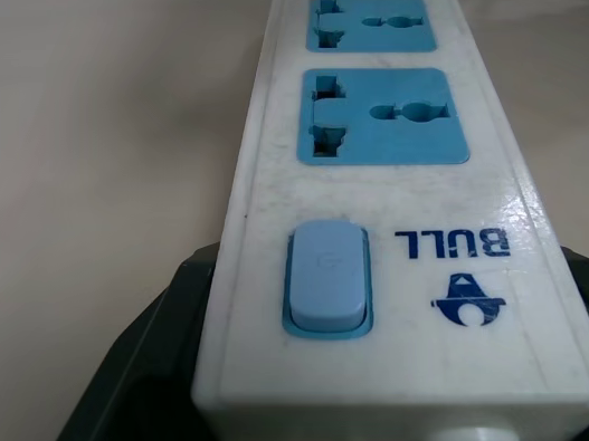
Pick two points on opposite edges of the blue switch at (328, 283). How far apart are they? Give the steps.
Real size: about 1.8 cm
Edge pixels: (328, 220), (328, 338)
Size in the image = 338 - 220 = 118 px
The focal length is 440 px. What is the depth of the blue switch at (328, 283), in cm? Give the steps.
Distance from the camera = focal length * real size / size in the image = 440 * 1.8 / 118 = 6.7 cm
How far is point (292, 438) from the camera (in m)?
0.063
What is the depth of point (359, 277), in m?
0.062
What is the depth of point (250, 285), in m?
0.065
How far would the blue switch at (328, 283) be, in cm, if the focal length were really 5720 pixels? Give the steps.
Distance from the camera = focal length * real size / size in the image = 5720 * 1.8 / 118 = 87.3 cm
